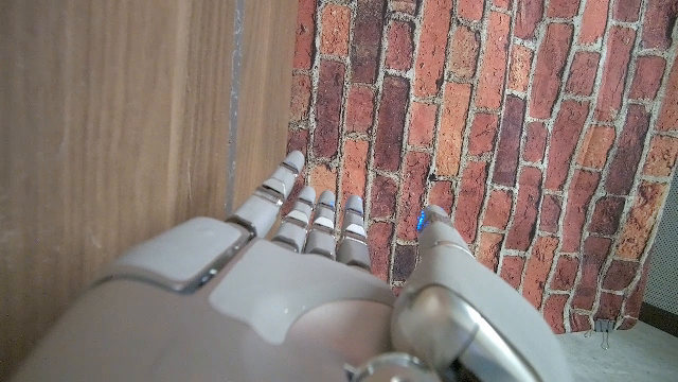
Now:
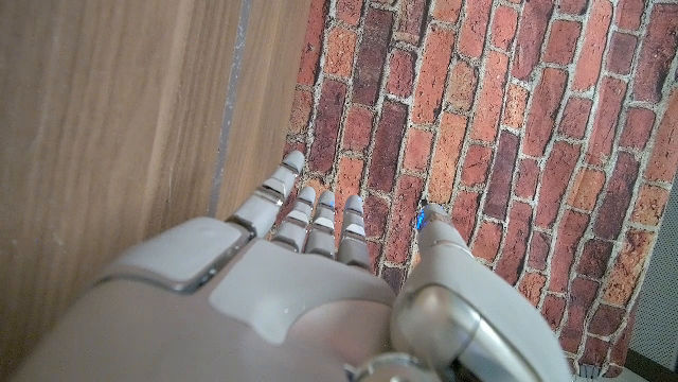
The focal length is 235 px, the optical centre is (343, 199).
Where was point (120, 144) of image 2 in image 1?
[140, 142]
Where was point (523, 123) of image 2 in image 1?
[529, 85]
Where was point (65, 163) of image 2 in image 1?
[93, 165]
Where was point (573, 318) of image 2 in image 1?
[587, 276]
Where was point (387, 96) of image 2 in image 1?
[387, 71]
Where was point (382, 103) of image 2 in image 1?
[383, 79]
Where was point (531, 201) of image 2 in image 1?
[540, 164]
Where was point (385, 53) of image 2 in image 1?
[381, 26]
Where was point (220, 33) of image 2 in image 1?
[220, 18]
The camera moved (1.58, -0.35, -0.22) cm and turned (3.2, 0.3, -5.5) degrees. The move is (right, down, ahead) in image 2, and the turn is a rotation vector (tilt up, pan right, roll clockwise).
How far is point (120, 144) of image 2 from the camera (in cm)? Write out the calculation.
Same point in image 1: (140, 142)
Lens distortion: small
With the camera's turn undone = (140, 142) rotated by (-3.2, -0.3, 5.5) degrees = (146, 137)
Parallax in x = 146 - 120 = 26 px
Pixels from centre = 146 - 343 = -197 px
Depth = (focal length × move right - pixels from centre × move ahead) / parallax = (235 × 1.58 - (-197) × (-0.22)) / 26 = (371.3 - 43.34) / 26 = 327.96 / 26 = 12.6 cm
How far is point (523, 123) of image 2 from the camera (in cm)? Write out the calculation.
Same point in image 1: (529, 85)
Lens distortion: small, but non-square pixels can throw off triangulation
Depth ≈ 53.5 cm
